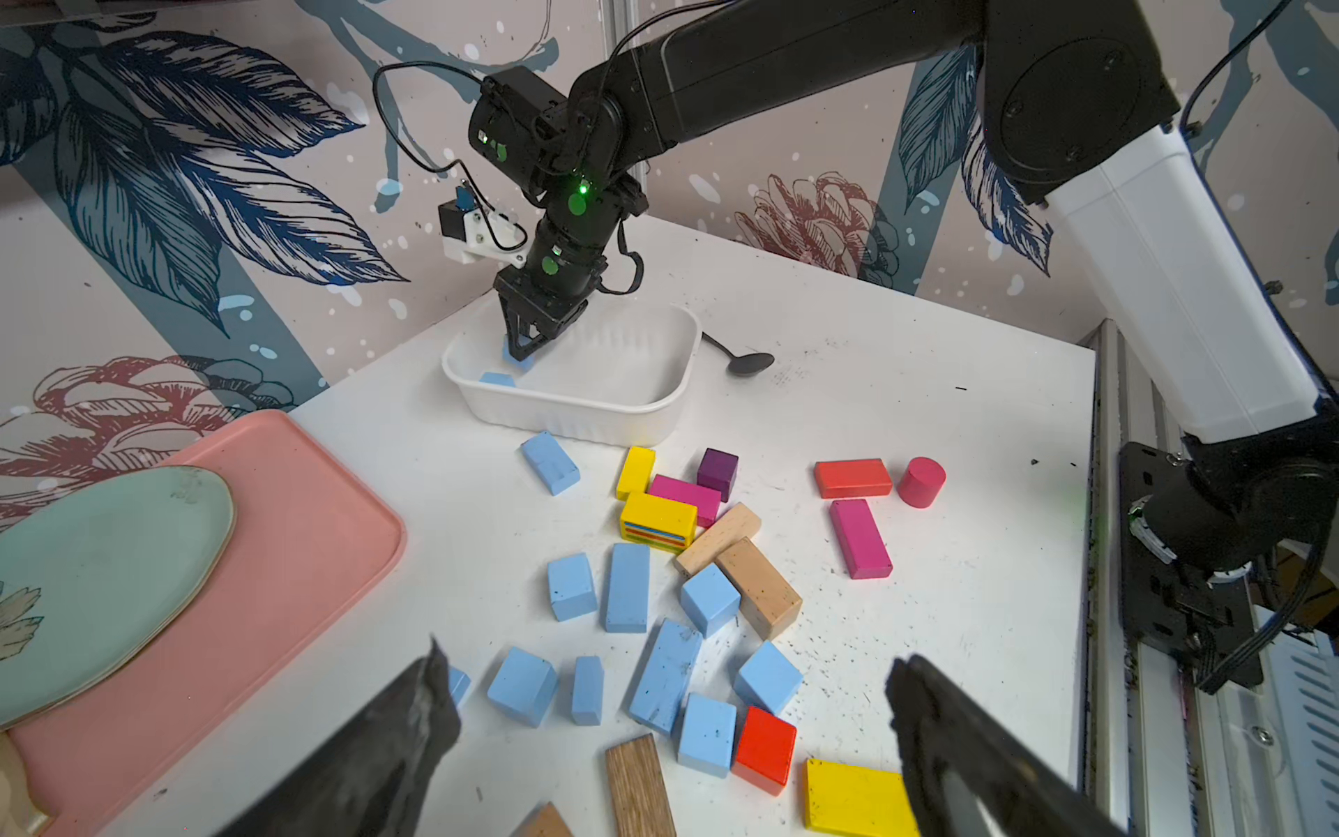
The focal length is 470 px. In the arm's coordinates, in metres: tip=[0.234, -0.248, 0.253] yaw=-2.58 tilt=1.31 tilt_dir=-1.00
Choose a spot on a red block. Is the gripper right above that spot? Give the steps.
Red block: at (764, 754)
Where the gripper would land: below the image
Gap right in the image ≈ 0.049 m
Gap up in the image ≈ 0.038 m
Image right, in the arm's axes = (cos(yaw), sin(yaw)) = (cos(-2.58), sin(-2.58)) = (-0.846, -0.533)
Image up, in the arm's axes = (-sin(yaw), cos(yaw)) = (0.533, -0.846)
Move = gap right × image right + gap up × image up = 0.049 × (-0.846, -0.533) + 0.038 × (0.533, -0.846) = (-0.021, -0.058) m
Target = tip + move = (0.234, -0.248) + (-0.021, -0.058) = (0.213, -0.306) m
Distance to move = √((-0.021)² + (-0.058)²) = 0.062 m
Lined up (within 0.02 m)? 0.062 ≥ 0.02, so no
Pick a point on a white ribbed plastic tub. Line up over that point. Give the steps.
White ribbed plastic tub: at (583, 402)
Where the gripper would land: below the image
Gap right in the image ≈ -0.077 m
Gap up in the image ≈ 0.274 m
Image right, in the arm's axes = (cos(yaw), sin(yaw)) = (cos(-2.58), sin(-2.58)) = (-0.846, -0.533)
Image up, in the arm's axes = (-sin(yaw), cos(yaw)) = (0.533, -0.846)
Move = gap right × image right + gap up × image up = -0.077 × (-0.846, -0.533) + 0.274 × (0.533, -0.846) = (0.211, -0.191) m
Target = tip + move = (0.234, -0.248) + (0.211, -0.191) = (0.445, -0.439) m
Distance to move = √(0.211² + (-0.191)²) = 0.285 m
Lined up before moving (within 0.02 m)? 0.285 ≥ 0.02, so no
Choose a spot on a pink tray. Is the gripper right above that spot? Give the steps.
Pink tray: at (318, 536)
Where the gripper would land: below the image
Gap right in the image ≈ -0.299 m
Gap up in the image ≈ 0.191 m
Image right, in the arm's axes = (cos(yaw), sin(yaw)) = (cos(-2.58), sin(-2.58)) = (-0.846, -0.533)
Image up, in the arm's axes = (-sin(yaw), cos(yaw)) = (0.533, -0.846)
Move = gap right × image right + gap up × image up = -0.299 × (-0.846, -0.533) + 0.191 × (0.533, -0.846) = (0.355, -0.002) m
Target = tip + move = (0.234, -0.248) + (0.355, -0.002) = (0.589, -0.250) m
Distance to move = √(0.355² + (-0.002)²) = 0.355 m
Lined up (within 0.02 m)? 0.355 ≥ 0.02, so no
